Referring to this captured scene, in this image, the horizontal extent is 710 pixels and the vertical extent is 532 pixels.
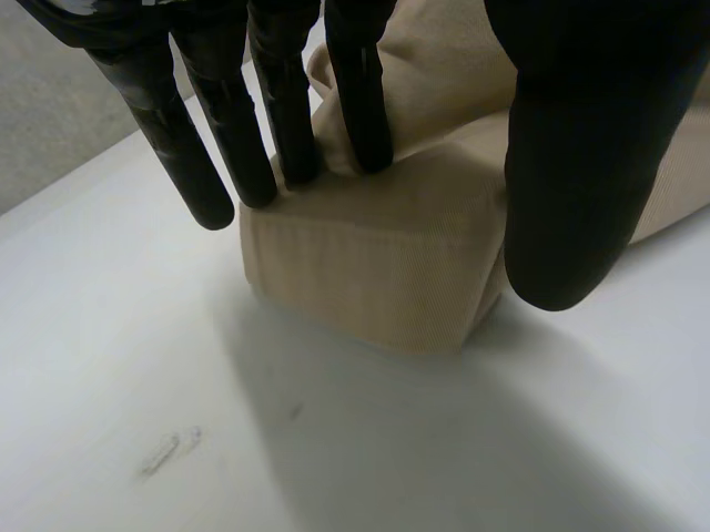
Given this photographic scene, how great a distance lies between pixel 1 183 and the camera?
0.56 meters

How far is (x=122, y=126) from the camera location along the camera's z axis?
23.55 inches

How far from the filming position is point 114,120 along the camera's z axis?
1.939 ft

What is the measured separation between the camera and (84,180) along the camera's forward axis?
520 mm

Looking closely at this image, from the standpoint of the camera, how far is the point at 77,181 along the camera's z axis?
1.744 ft

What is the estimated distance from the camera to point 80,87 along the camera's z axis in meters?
0.56

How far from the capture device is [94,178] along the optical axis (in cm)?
50.5

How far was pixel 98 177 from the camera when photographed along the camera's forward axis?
503 mm
